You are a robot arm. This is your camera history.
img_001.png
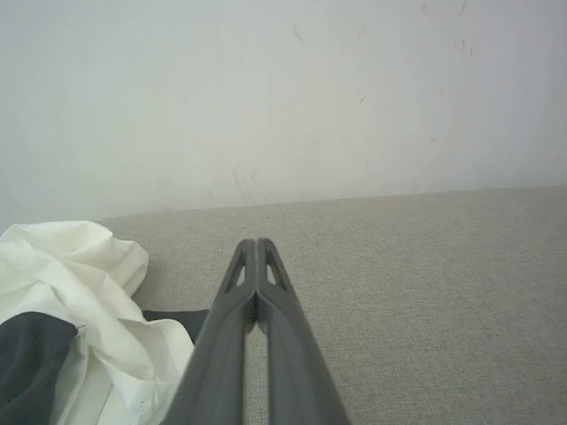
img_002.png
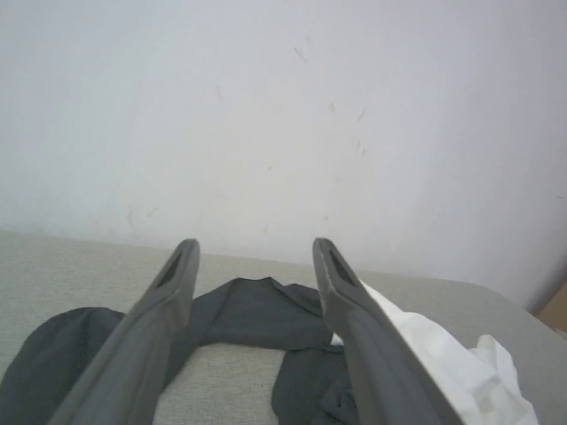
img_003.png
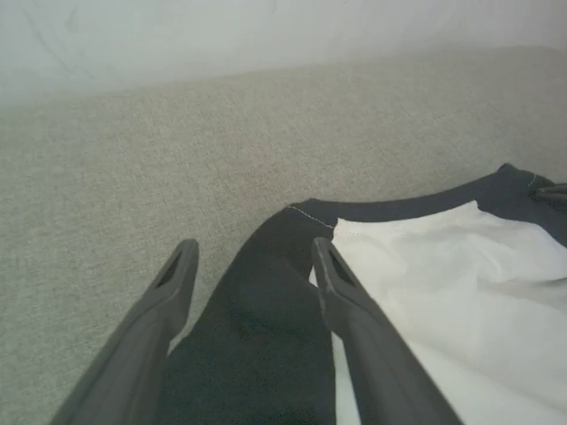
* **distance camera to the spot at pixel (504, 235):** 229 mm
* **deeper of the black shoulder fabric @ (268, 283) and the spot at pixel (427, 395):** the black shoulder fabric @ (268, 283)
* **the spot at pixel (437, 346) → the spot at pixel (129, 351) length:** 181 mm
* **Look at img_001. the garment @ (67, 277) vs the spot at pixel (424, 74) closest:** the garment @ (67, 277)
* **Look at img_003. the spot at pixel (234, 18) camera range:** 333 mm
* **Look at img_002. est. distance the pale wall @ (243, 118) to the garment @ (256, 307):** 316 mm
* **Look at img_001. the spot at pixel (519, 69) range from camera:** 520 mm
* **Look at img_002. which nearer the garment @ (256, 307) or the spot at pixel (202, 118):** the garment @ (256, 307)
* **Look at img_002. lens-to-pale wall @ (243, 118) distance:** 494 mm
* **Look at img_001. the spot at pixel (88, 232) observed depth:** 238 mm
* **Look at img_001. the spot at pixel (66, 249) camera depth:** 225 mm
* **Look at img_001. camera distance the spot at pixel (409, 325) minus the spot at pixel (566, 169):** -414 mm
